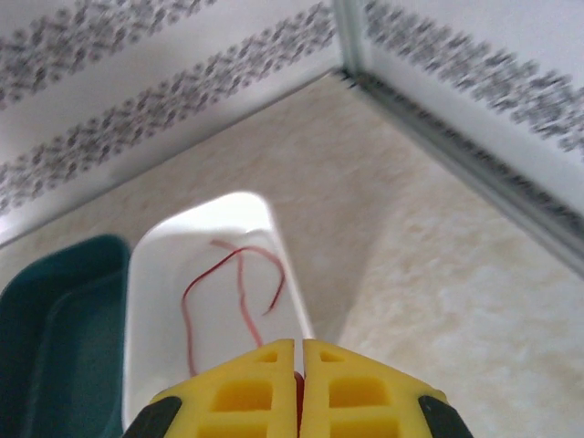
[request] How far does the white tray near (165, 275) lie from the point of view of this shot, in mm?
[reply] About 418 mm
[request] What distance is the surface at (182, 85) from the camera at, in mm?
[reply] About 557 mm
[request] Looking at this photo, is the surface at (74, 230) or the surface at (440, 237) farther from where the picture was taken?
[reply] The surface at (74, 230)
[request] For this image, determine the depth of the surface at (174, 373). Report lengths in mm.
[reply] About 352 mm
[request] Need to know if the surface at (241, 421) is further from the camera than the surface at (411, 55).
[reply] Nope
[request] Say how far the surface at (411, 55) is from the white tray near (165, 275). Report lengths in mm.
[reply] About 439 mm
[request] For this image, determine the depth of the surface at (291, 394). Report lengths in mm.
[reply] About 65 mm
